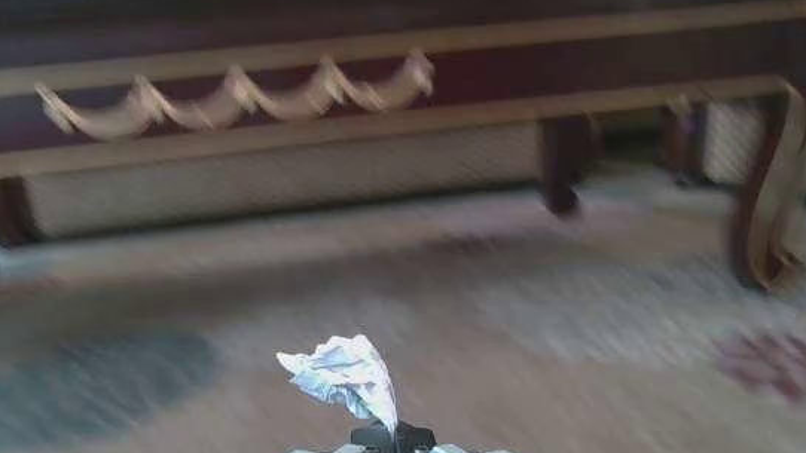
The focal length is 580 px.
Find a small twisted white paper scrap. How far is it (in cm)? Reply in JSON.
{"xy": [144, 107], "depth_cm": 68.5}
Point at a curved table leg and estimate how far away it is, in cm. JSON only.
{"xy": [772, 192], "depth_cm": 84.4}
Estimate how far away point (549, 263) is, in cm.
116.3
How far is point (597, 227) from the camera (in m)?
1.39
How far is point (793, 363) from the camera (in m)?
0.68
